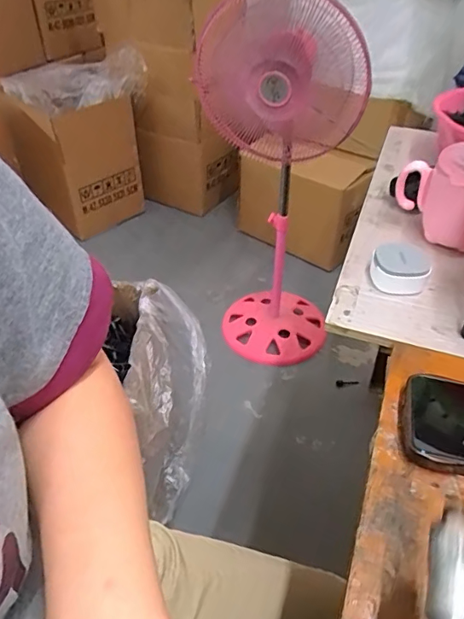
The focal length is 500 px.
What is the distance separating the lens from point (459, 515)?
0.812 feet

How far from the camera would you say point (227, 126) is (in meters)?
1.07

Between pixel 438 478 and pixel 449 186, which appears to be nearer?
pixel 438 478

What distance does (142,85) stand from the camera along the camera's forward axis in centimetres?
167.7

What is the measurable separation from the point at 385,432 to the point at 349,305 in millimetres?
146

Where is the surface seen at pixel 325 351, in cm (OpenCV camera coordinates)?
(26.2, 11.8, 138.7)

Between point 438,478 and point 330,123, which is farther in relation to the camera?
point 330,123

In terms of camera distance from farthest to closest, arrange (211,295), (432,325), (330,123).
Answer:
(211,295), (330,123), (432,325)

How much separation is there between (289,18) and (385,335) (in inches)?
29.47

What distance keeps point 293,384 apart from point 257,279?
0.47 meters

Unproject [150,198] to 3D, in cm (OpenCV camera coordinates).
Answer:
(-32.8, -44.6, 200.6)

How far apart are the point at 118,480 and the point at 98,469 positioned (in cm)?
1.3

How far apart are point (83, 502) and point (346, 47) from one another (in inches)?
35.68

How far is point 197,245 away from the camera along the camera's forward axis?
186.6 cm

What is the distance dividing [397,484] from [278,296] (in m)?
1.18

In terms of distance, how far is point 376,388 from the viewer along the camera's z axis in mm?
1290

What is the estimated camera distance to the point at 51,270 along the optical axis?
26.1 centimetres

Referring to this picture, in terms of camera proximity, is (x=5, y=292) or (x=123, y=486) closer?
(x=5, y=292)

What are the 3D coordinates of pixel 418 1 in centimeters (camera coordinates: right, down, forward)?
(47.5, -78.4, 128.5)

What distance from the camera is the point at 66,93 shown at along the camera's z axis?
6.053ft

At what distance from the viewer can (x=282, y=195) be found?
1191mm

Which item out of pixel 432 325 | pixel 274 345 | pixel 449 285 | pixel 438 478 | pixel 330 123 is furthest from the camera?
pixel 274 345

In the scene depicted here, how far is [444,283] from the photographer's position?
510 millimetres
